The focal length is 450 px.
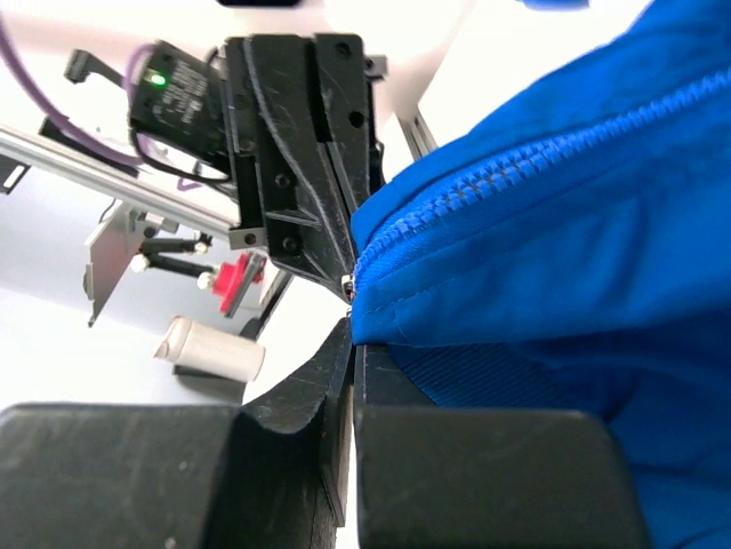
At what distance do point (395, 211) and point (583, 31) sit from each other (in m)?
0.324

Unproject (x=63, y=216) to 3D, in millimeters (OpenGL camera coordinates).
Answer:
(-1466, 256, -2083)

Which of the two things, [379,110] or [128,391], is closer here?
[379,110]

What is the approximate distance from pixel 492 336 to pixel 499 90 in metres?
0.382

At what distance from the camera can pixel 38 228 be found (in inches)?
82.27

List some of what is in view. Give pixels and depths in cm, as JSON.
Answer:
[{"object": "white cylinder", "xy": [211, 349], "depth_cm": 84.0}]

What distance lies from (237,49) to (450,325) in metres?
0.157

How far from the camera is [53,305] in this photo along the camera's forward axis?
7.990ft

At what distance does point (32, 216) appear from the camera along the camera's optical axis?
2.049m

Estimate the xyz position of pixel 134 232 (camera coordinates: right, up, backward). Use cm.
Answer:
(-53.2, 8.5, -98.2)

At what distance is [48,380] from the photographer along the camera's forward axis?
2.318 meters

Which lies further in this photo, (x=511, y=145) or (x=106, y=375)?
(x=106, y=375)

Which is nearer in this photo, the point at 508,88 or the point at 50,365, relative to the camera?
the point at 508,88

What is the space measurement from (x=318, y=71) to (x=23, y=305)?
2.885 metres

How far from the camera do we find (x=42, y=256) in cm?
219.7

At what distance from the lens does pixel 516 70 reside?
0.431 m

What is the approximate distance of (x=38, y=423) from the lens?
0.033m

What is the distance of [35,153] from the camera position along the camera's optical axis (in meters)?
0.670
